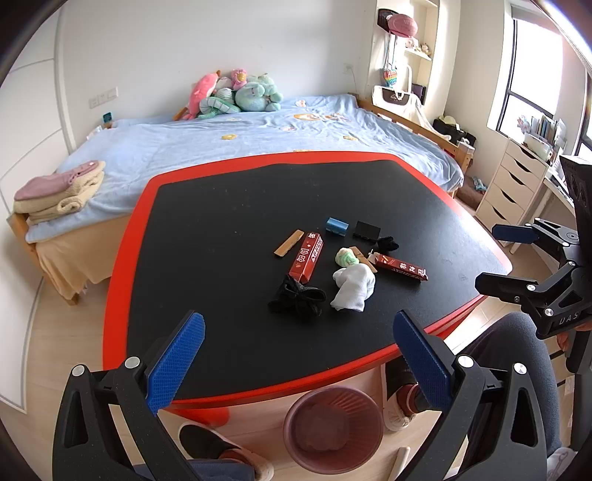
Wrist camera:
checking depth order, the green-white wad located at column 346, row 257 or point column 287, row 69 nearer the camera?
The green-white wad located at column 346, row 257 is closest.
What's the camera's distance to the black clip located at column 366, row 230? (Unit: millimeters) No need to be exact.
345 mm or so.
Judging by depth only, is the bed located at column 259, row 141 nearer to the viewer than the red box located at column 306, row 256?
Nope
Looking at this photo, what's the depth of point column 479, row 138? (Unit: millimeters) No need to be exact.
Looks like 1436 mm.
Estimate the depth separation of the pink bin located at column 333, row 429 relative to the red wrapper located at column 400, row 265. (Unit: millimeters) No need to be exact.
Roughly 184 mm farther from the camera.
